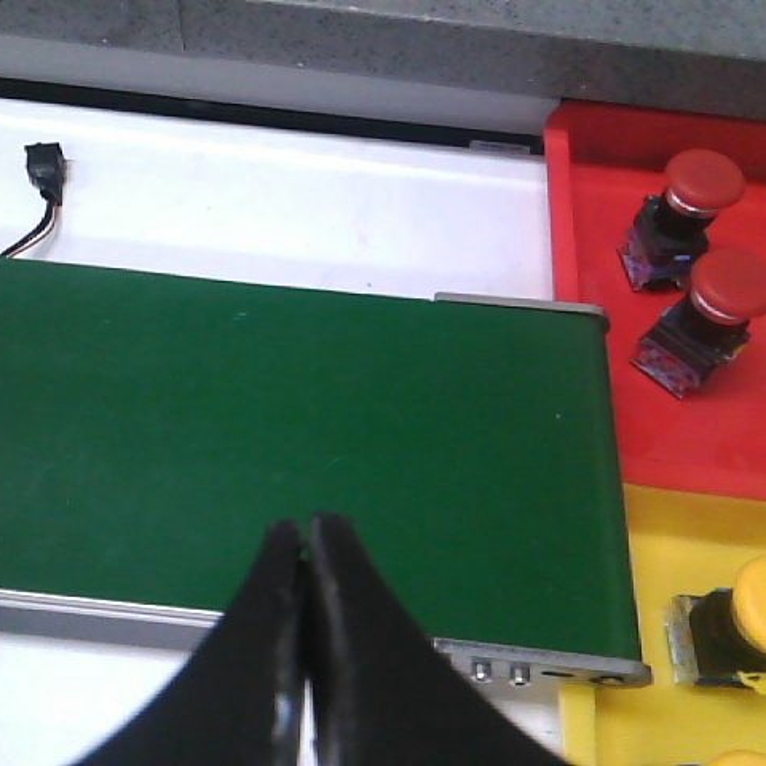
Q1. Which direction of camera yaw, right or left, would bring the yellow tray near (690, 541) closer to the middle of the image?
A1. right

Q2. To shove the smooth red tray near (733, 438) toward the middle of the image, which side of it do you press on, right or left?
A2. right

